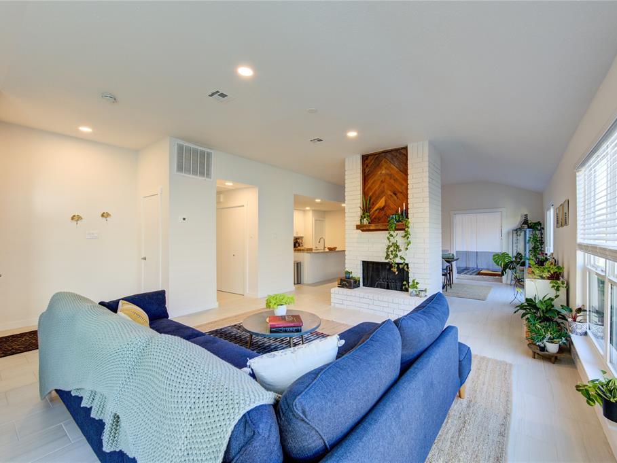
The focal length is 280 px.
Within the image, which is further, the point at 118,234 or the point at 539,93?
the point at 118,234

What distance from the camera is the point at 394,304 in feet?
14.5

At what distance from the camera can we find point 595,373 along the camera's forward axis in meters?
2.02

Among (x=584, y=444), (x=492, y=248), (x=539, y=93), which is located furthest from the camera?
(x=492, y=248)

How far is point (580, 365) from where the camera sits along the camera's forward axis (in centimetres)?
240

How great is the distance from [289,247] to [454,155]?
3.78m

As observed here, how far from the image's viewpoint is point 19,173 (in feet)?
13.2

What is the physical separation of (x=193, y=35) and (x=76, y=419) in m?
2.65

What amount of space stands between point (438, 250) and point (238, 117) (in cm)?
391

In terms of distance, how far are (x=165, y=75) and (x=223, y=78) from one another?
53 cm

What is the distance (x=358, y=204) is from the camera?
5245 mm

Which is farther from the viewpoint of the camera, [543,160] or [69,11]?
[543,160]

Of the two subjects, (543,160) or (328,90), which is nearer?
(328,90)

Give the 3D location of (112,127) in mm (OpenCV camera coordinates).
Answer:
(-2716, -1444, 3990)

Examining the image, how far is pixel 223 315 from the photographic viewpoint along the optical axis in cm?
455

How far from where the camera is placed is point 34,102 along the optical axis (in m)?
3.28

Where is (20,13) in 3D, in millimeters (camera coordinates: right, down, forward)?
(-1940, -1470, 1950)

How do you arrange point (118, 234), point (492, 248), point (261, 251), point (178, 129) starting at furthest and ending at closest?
1. point (492, 248)
2. point (261, 251)
3. point (118, 234)
4. point (178, 129)

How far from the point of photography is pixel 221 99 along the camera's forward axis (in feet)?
10.2

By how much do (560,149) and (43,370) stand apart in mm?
6264

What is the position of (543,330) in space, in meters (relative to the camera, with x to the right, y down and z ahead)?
(2.41, 1.02, 2.84)

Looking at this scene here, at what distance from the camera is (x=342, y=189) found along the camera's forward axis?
27.0 feet

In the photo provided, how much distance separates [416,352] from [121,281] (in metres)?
5.10
